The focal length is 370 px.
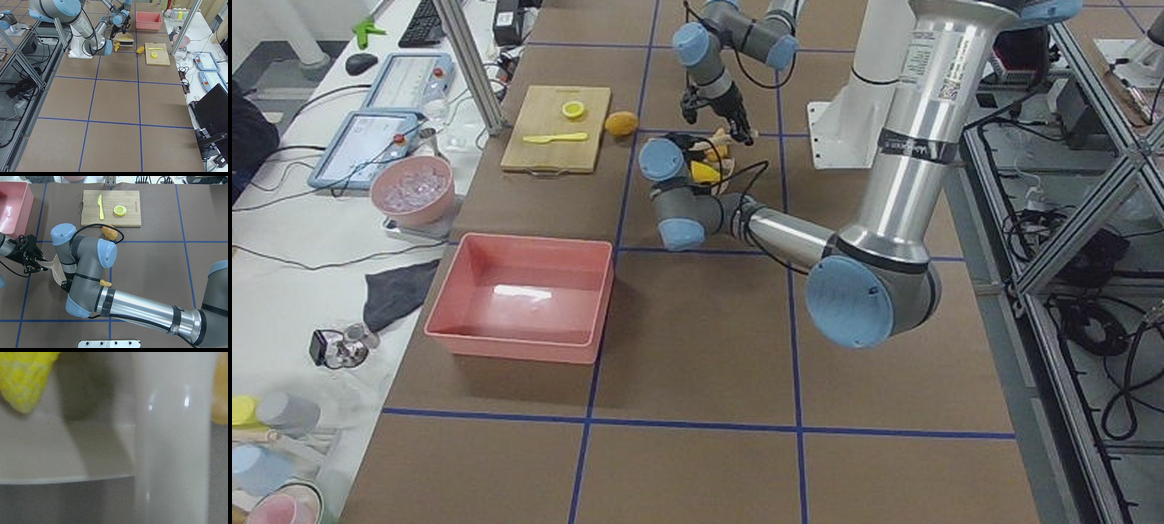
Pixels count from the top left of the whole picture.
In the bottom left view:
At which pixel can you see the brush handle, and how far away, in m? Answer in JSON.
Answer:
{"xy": [173, 411], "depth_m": 0.092}

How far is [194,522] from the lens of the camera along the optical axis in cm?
10.0

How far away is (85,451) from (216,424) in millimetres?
73

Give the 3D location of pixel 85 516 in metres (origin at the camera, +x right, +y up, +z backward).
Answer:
(-0.017, -0.048, -0.234)

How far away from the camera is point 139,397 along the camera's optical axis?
95 mm

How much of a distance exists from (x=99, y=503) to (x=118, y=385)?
0.262 ft

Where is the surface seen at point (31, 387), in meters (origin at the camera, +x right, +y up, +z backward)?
(-0.036, 0.022, -0.163)

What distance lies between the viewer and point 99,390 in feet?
0.612

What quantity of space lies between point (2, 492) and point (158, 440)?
0.511 ft

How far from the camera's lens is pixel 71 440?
18.9cm

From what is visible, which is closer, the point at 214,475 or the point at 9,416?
the point at 9,416

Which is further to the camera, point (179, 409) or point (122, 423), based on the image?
point (122, 423)

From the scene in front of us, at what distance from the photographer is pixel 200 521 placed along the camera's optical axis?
0.330 ft

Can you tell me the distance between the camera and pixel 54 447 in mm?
184

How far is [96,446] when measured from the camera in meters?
0.186

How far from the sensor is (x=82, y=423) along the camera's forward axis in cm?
19.5

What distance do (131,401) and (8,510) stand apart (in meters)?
0.106

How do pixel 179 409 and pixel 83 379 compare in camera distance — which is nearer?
pixel 179 409
